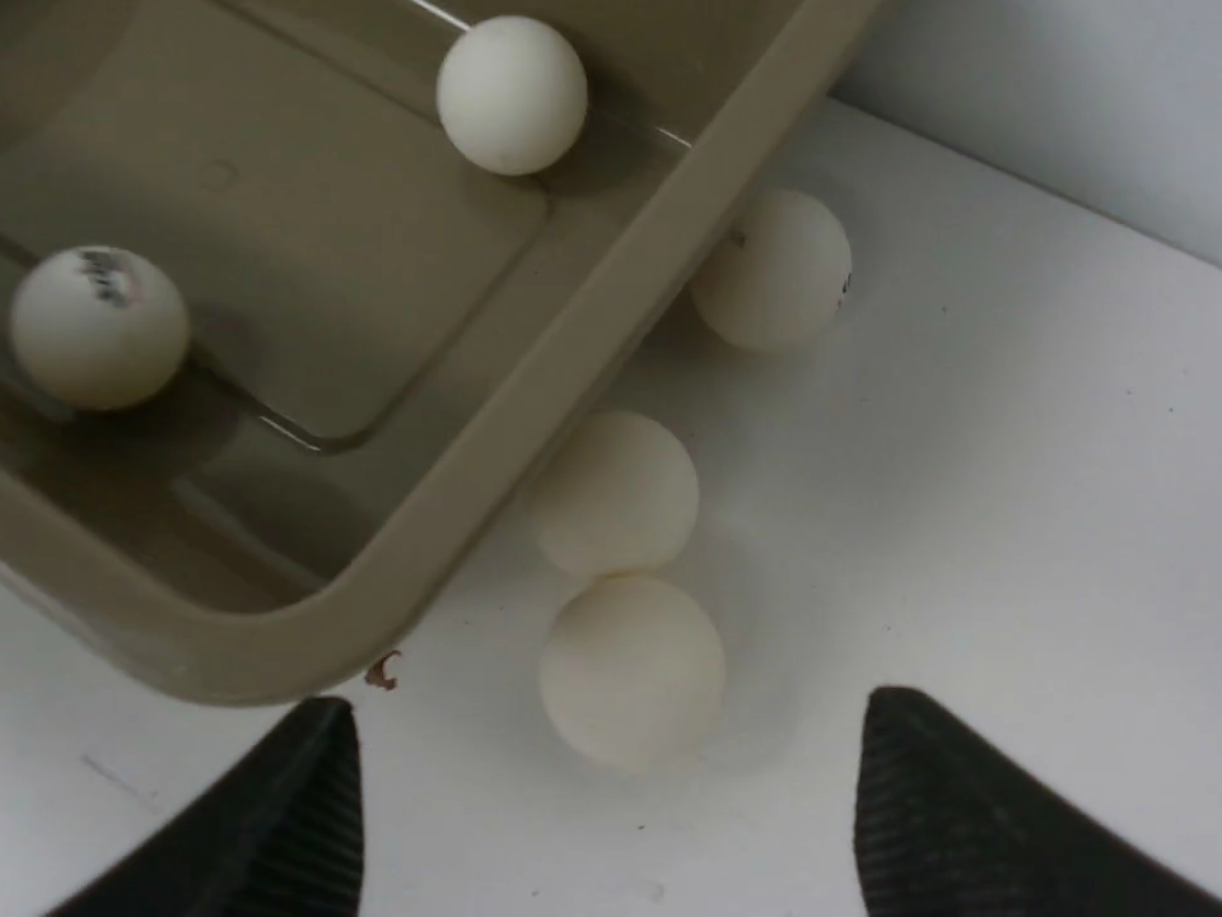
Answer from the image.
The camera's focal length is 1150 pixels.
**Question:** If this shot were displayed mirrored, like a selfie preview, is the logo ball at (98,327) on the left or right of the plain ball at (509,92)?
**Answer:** right

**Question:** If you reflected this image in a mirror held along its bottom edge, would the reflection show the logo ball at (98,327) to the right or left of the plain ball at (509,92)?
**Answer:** left

